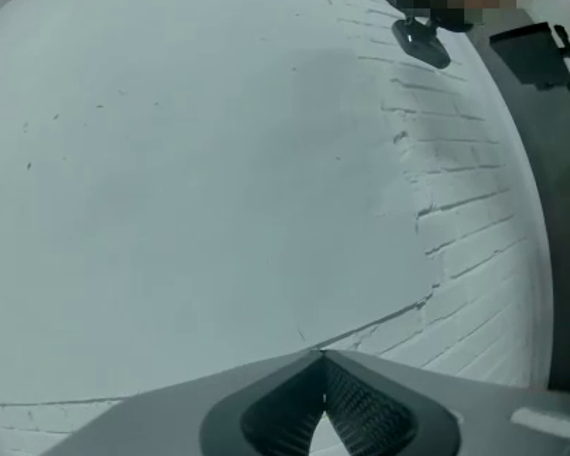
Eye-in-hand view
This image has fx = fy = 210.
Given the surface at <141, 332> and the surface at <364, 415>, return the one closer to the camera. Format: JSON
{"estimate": "surface at <364, 415>"}
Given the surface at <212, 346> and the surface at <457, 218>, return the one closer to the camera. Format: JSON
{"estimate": "surface at <212, 346>"}
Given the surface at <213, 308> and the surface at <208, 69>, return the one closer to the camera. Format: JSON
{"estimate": "surface at <213, 308>"}
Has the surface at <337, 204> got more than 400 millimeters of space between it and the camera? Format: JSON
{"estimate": false}
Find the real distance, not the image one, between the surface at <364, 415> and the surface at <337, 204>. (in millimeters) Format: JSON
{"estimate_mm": 242}
